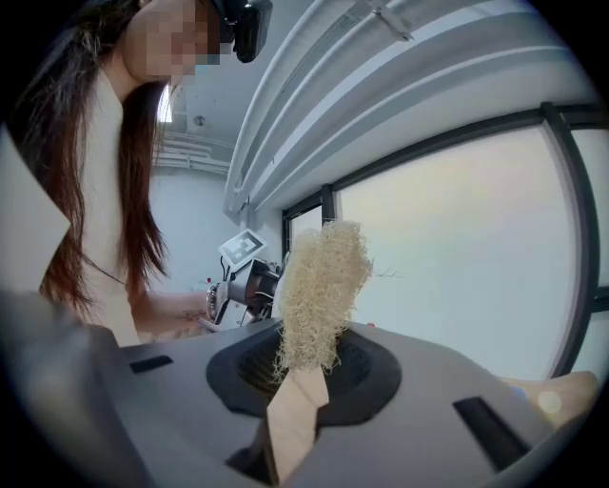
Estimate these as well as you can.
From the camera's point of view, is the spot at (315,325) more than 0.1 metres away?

Nope

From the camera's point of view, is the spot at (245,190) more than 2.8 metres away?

Nope

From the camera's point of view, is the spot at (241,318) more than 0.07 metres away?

Yep

